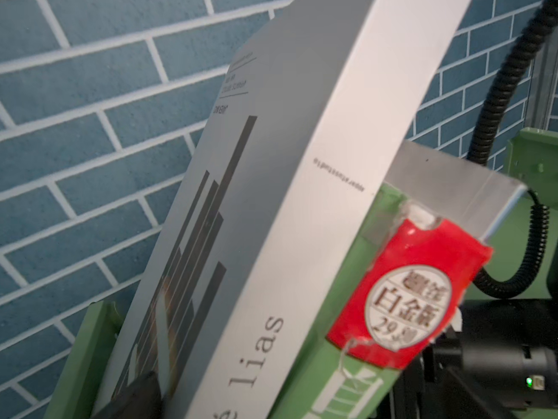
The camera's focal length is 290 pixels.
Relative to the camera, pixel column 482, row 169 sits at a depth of 0.089 m.
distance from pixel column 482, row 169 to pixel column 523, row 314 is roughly 0.115 m
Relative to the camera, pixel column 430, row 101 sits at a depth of 0.457 m.
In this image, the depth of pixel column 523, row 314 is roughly 0.149 m.
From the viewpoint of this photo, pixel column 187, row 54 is 0.288 m away.
